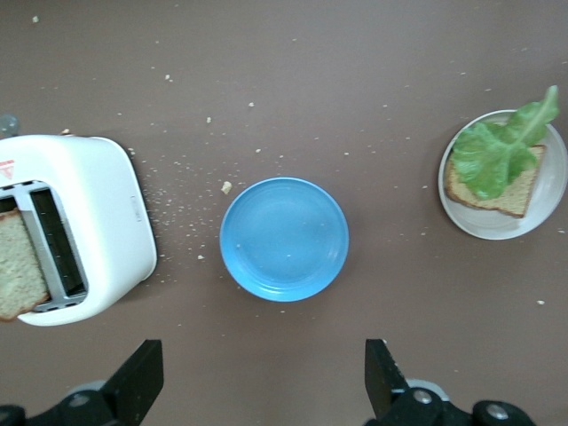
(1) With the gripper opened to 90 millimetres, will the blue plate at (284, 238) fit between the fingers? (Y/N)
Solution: N
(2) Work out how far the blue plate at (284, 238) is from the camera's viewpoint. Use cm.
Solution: 54.9 centimetres
